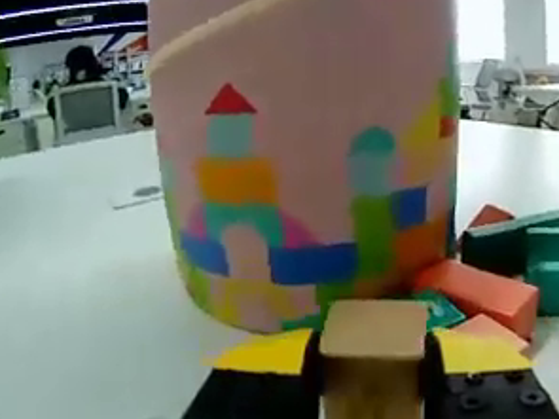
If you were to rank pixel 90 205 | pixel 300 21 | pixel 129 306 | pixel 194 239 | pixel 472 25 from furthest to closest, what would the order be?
pixel 472 25, pixel 90 205, pixel 129 306, pixel 194 239, pixel 300 21

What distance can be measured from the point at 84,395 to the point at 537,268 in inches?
9.47

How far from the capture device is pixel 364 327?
11.9 centimetres

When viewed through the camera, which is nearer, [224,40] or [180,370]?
[224,40]

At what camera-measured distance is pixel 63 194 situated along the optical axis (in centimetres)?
49.0

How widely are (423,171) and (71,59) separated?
2.766 metres

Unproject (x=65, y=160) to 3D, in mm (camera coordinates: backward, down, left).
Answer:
(-719, -82, 438)

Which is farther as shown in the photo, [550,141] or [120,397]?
[550,141]

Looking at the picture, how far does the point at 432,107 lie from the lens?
17.3 cm

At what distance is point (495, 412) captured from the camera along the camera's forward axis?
0.064 meters

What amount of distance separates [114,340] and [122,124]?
8.378 ft

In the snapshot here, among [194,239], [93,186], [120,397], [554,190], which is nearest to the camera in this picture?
[120,397]

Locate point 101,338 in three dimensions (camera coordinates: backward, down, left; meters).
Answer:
(-0.212, 0.077, 0.108)

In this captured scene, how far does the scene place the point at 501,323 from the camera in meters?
0.151

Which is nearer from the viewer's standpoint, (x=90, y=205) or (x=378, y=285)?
(x=378, y=285)

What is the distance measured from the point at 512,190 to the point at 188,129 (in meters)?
0.337

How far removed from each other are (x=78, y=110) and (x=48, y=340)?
2490 millimetres

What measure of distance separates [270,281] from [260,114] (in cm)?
8.0

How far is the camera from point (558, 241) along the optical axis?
0.662 feet

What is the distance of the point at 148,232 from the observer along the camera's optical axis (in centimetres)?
35.7

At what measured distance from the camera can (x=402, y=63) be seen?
0.518ft

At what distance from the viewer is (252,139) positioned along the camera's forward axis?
0.169 meters

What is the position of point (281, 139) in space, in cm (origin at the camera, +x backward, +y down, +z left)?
(-16.6, -2.9, -0.1)
